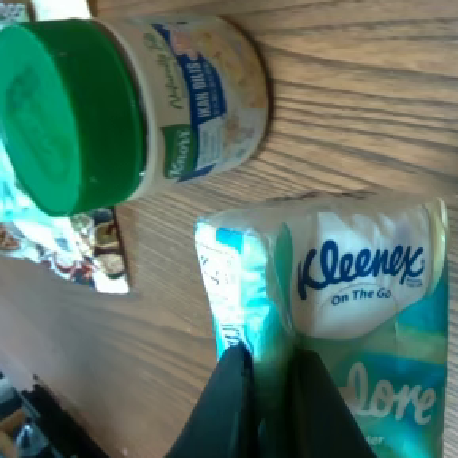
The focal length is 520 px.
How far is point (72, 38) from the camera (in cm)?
15.6
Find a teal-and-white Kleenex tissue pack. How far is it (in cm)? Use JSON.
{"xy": [325, 263], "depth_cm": 9.2}
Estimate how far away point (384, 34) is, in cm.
16.8
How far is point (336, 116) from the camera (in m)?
0.190
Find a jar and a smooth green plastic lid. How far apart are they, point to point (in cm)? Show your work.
Jar: pixel (130, 105), depth ≈ 16.1 cm
Smooth green plastic lid: pixel (64, 89), depth ≈ 14.8 cm
Difference across the image ≈ 1.6 cm
Depth difference = 16.1 − 14.8 = 1.3 cm
Straight-line distance = √(difference across the image² + depth difference²) = √(1.6² + 1.3²) = 2.1 cm
